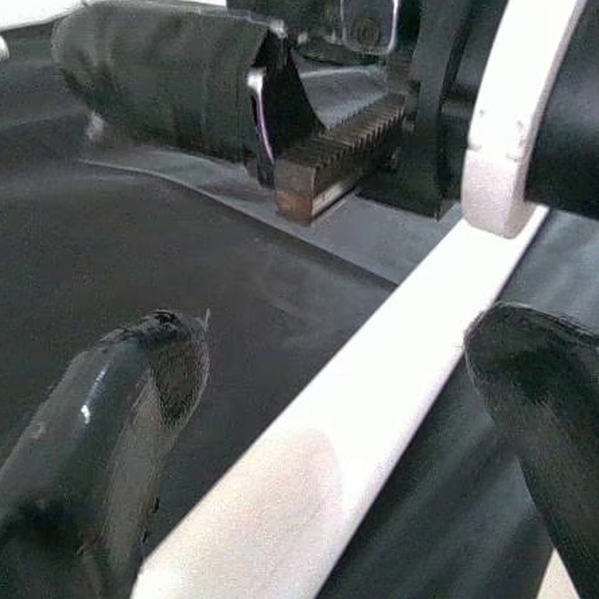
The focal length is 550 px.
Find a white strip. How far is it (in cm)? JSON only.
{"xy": [544, 12], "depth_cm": 8.8}
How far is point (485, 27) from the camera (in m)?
0.10
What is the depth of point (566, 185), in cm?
10.0
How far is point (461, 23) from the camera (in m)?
0.10
